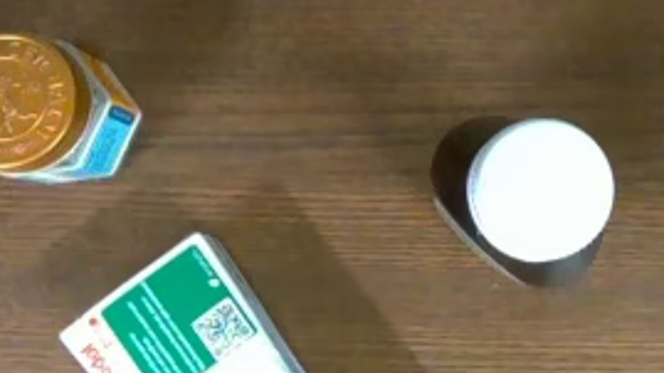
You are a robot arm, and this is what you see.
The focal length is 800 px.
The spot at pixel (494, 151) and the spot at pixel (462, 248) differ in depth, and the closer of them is the spot at pixel (494, 151).
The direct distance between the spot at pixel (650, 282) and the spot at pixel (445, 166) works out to 3.2 inches.
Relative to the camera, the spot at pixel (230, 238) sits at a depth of 11.2 inches.
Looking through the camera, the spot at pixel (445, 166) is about 10.8 inches away.
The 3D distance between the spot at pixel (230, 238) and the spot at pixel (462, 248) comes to 3.1 inches.
